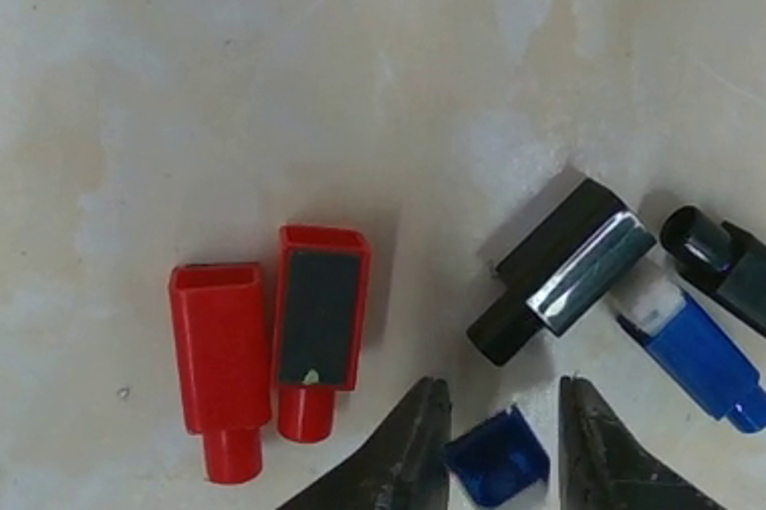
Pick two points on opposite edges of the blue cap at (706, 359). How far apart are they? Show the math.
Actual size ≈ 1.2 cm
Endpoints: (680, 386), (728, 337)
Size in pixels = √((728 - 680)² + (386 - 337)²) = 69 px
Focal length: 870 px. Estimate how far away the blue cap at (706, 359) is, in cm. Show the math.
Distance = focal length · actual size / size in pixels = 870 · 1.2 / 69 = 15.1 cm
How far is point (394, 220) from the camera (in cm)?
14.1
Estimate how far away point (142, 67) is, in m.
0.12
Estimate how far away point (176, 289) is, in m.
0.13
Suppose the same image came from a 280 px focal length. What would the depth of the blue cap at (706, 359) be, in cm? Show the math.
Distance = focal length · actual size / size in pixels = 280 · 1.2 / 69 = 4.9 cm
